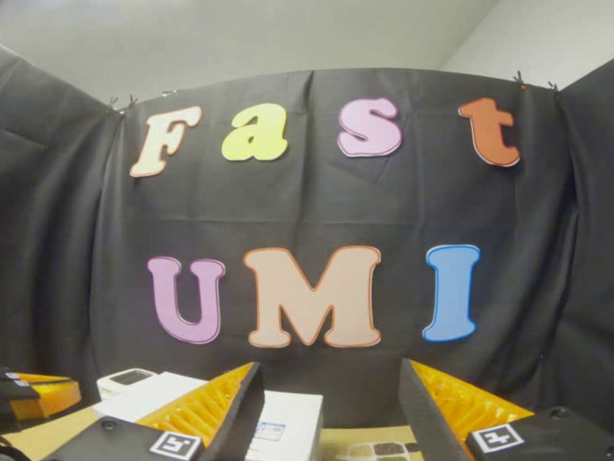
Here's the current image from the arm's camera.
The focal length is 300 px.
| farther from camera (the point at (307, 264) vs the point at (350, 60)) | the point at (350, 60) |
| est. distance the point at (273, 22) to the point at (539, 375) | 254.7 cm |
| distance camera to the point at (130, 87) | 190.8 cm |
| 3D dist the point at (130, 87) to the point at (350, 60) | 186.6 cm |
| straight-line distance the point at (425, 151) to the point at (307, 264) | 50.1 cm |
